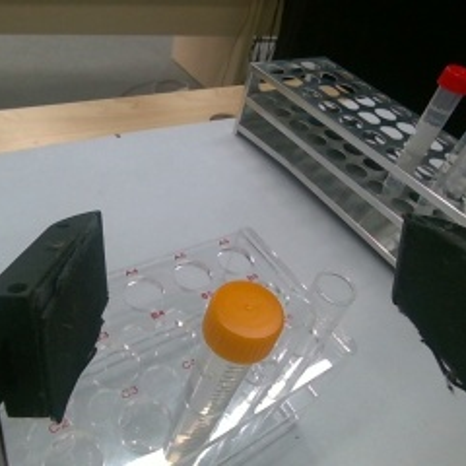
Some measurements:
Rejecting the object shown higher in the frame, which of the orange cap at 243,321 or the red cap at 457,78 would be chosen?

the orange cap

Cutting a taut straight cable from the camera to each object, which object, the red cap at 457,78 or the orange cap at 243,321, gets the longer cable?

the red cap

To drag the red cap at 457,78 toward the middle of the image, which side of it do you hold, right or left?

left

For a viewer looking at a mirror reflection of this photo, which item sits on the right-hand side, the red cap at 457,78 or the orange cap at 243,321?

the orange cap

